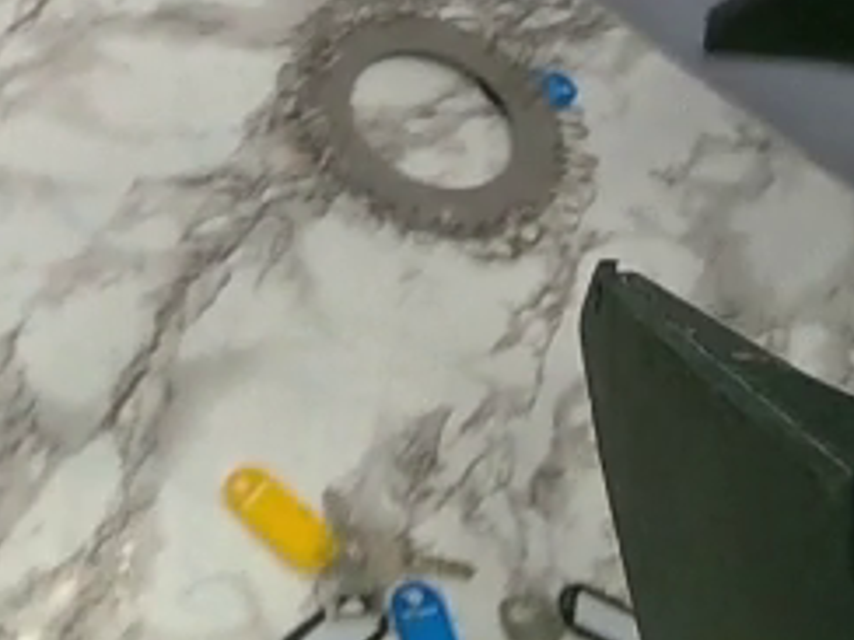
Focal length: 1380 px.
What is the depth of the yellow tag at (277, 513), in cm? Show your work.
True span ≈ 4.9 cm
Endpoints: (235, 471), (329, 565)
Apparent span = sqrt((329 - 235)^2 + (565 - 471)^2) = 133 px
Distance = focal length * true span / apparent span = 1380 * 4.9 / 133 = 50.8 cm
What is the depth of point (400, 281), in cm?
61.2
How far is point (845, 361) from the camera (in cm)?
66.4
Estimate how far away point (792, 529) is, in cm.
9.6
